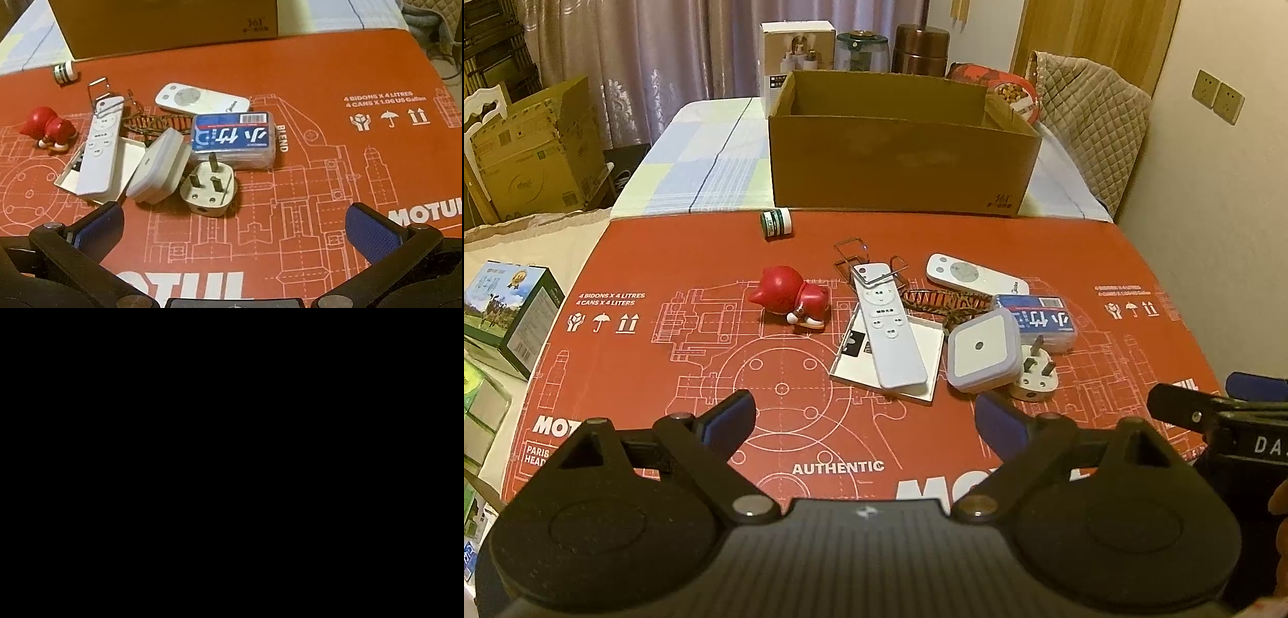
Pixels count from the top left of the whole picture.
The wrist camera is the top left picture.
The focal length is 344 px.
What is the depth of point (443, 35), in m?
0.831
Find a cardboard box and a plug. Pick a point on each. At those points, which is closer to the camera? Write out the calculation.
Cardboard box: pixel (171, 8), depth ≈ 44.9 cm
Plug: pixel (210, 188), depth ≈ 30.6 cm
Depths: 30.6 < 44.9
Answer: plug
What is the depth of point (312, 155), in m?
0.342
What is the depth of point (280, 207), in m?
0.305
